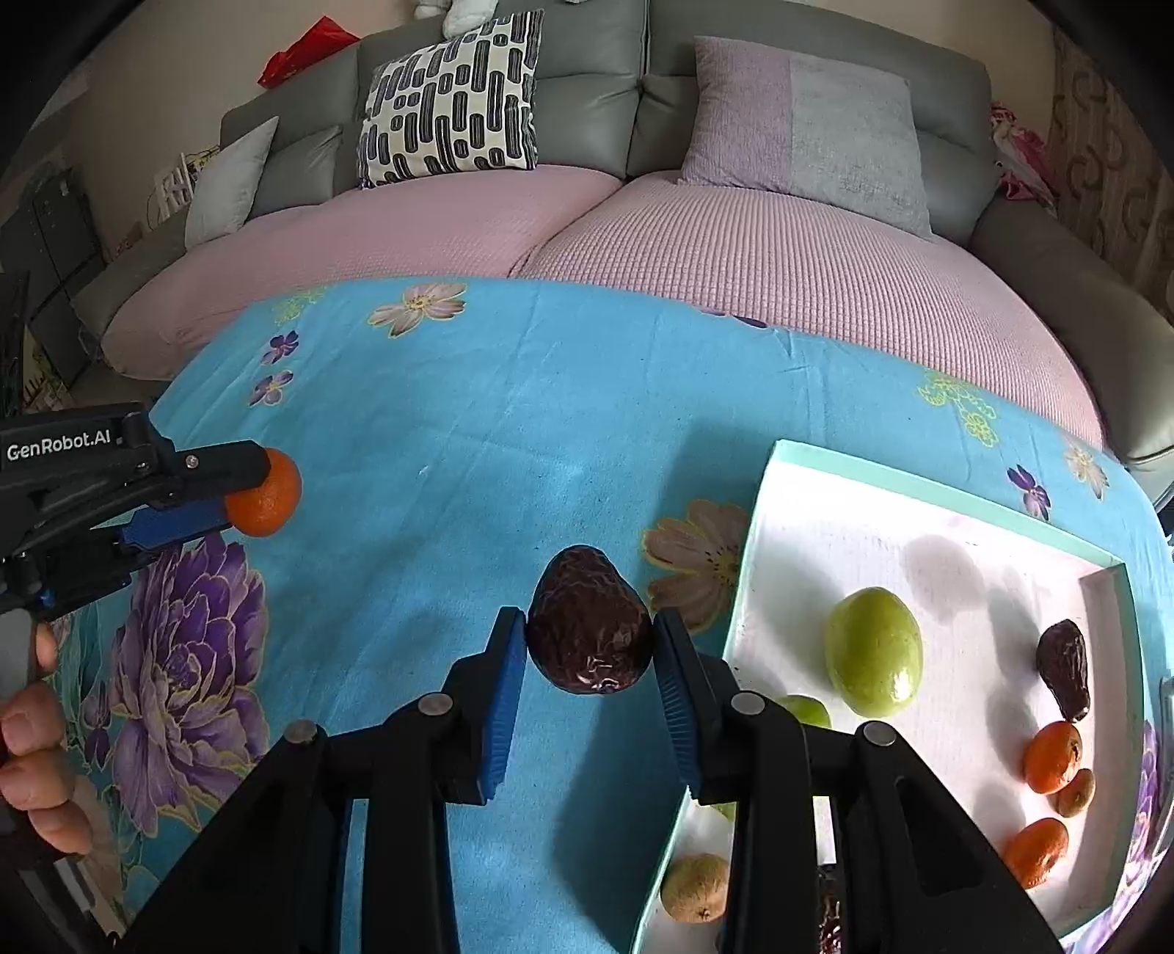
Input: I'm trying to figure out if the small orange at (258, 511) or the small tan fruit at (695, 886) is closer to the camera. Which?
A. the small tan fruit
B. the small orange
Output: A.
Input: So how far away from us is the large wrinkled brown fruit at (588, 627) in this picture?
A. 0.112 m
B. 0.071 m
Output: A.
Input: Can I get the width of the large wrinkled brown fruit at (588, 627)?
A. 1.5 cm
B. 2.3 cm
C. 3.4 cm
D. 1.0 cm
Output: C.
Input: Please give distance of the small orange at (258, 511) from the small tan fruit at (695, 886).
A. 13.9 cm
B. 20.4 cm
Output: B.
